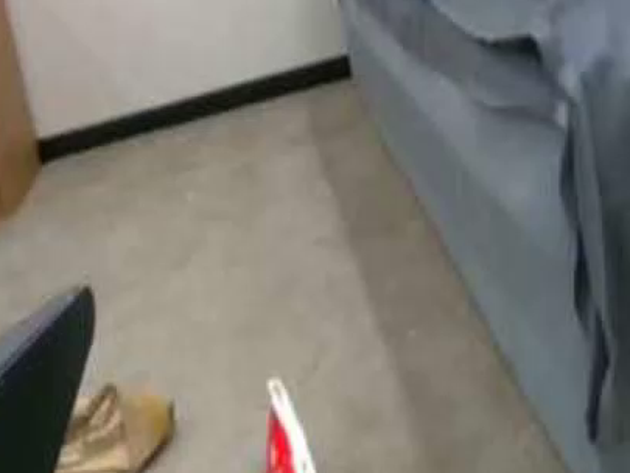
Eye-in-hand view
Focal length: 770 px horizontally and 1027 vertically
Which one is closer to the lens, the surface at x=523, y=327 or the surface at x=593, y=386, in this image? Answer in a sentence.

The surface at x=593, y=386 is closest.

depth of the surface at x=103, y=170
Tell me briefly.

71.6 inches, roughly.

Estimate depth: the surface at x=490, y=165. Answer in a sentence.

I'd estimate 26.8 inches.

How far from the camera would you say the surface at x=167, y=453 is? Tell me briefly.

Close to 33.9 inches.

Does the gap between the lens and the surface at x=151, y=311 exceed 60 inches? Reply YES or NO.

NO.

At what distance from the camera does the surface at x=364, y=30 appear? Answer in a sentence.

Its depth is about 49.6 inches.

